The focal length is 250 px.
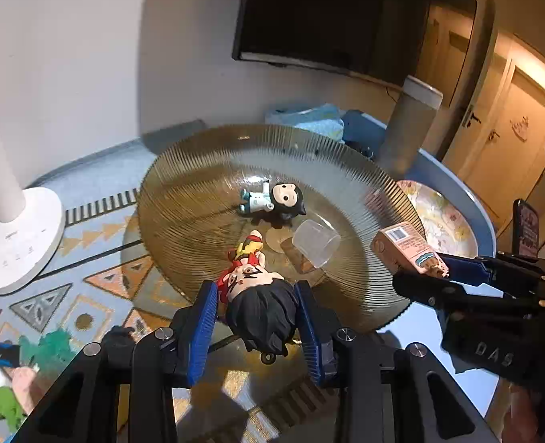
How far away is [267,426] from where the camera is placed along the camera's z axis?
13.3 centimetres

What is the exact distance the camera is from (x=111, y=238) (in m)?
0.215

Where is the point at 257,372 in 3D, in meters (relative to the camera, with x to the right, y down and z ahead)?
(-0.010, 0.115, 0.163)

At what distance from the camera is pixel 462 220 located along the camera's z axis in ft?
1.122

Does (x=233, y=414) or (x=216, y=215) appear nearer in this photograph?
(x=233, y=414)

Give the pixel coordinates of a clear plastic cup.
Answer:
(316,242)

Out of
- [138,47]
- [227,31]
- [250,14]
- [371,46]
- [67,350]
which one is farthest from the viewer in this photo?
[371,46]

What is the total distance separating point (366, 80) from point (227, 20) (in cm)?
25.0

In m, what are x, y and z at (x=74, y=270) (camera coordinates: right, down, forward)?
(-0.189, 0.047, 0.177)

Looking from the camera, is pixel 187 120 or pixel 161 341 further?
pixel 187 120

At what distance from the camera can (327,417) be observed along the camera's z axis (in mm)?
143

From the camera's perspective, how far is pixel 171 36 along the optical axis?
232 mm

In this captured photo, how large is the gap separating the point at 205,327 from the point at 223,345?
0.103m

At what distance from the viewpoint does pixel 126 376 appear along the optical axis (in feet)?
0.196

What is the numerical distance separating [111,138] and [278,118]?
26.1cm

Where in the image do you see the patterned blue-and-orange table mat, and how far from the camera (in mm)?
[55, 301], 150 mm

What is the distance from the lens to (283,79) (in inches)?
15.19

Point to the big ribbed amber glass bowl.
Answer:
(356, 277)

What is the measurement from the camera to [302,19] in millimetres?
222

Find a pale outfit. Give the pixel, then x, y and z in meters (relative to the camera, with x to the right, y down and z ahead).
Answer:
(266, 202), at (-0.006, -0.019, 0.256)

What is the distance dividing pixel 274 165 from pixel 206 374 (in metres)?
0.243
